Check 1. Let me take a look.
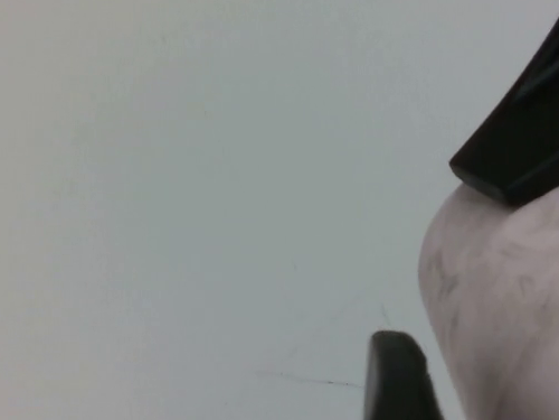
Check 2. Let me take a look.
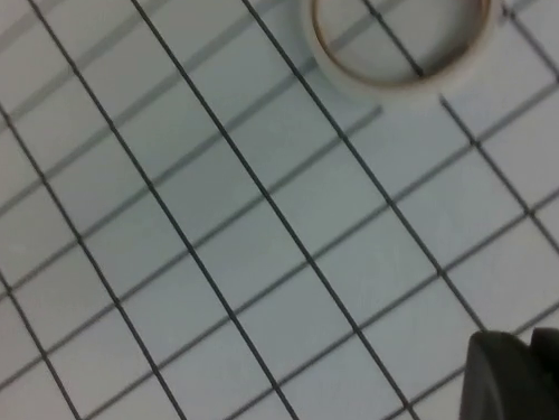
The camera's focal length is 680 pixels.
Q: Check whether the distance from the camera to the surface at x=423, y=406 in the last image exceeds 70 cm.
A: No
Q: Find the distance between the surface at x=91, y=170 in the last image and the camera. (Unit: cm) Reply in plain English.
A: The depth is 36.4 cm.
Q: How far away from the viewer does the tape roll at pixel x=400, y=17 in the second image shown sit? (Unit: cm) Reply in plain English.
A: 34.1 cm, roughly.
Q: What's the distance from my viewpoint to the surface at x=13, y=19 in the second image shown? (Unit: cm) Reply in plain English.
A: It's roughly 38.3 cm from the lens.
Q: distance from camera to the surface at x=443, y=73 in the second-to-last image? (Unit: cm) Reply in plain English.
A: I'd estimate 46.5 cm.
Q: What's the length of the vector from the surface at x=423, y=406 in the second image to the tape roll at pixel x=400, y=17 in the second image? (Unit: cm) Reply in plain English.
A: Looks like 18.7 cm.
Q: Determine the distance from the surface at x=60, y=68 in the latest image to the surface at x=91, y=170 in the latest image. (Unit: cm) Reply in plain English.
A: It comes to 6.1 cm.
